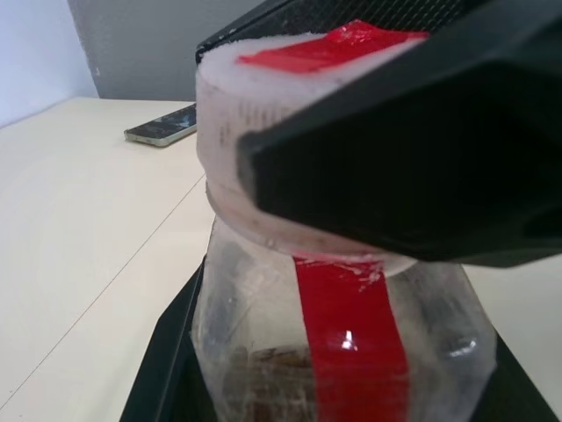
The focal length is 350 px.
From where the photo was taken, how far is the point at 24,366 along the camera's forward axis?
0.648ft

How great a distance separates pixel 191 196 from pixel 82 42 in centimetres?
58.7

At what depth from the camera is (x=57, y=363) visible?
19.8 centimetres

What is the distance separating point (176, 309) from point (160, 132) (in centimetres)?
45.0

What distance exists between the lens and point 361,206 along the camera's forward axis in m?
0.062

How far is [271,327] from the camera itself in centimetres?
7.2

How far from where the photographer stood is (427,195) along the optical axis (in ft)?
0.185

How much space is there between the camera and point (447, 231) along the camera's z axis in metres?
0.059

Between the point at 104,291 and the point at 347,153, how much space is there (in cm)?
24.1

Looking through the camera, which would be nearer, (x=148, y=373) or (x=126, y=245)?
(x=148, y=373)

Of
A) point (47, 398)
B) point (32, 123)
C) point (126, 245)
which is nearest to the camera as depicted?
point (47, 398)

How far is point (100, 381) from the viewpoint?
18.7 cm

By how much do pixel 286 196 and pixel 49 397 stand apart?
0.198 meters

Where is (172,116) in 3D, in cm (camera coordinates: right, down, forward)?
(-16.9, -14.7, 53.4)

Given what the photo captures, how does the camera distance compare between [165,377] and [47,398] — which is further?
[47,398]

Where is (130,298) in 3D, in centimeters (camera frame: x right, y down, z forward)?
(-10.5, 6.0, 23.8)

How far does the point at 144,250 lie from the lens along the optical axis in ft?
0.923
